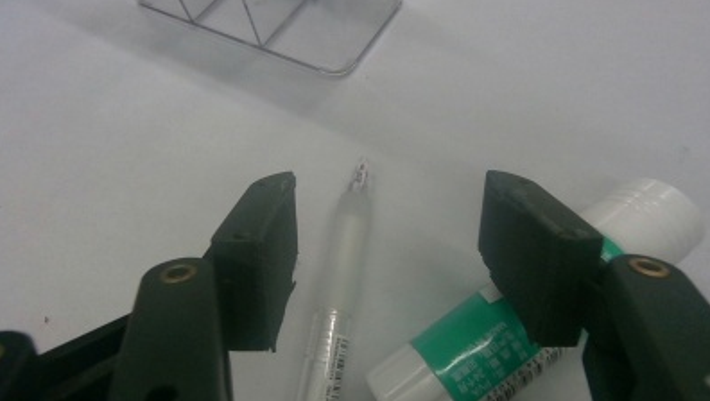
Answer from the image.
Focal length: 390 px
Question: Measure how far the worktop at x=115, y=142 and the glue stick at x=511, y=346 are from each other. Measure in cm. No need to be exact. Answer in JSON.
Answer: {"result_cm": 16}

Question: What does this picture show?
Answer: A dark two-fingered gripper is held over a pale surface with a clear pen-like object, a green and white glue stick and part of a wire or clear-framed item on it.

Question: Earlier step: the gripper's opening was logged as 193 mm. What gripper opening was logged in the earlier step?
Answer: 193 mm

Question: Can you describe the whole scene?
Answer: Two dark gripper fingers reach in from the lower left and lower right over a plain whitish surface. Between them lies a slim translucent pen-like object with a barcode, and a green and white tube lies partly behind the right finger. At the top edge is part of a thin-framed rectangular item with diagonal lines.

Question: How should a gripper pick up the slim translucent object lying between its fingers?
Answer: Close the fingers gently across its narrow sides, keeping clear of the pointed tip.

